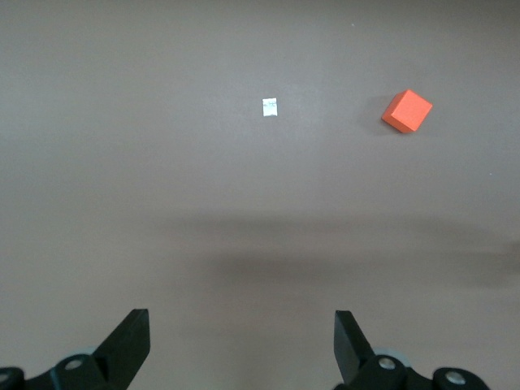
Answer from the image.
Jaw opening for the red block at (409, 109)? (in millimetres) 60 mm
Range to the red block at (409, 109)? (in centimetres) 50.2 cm
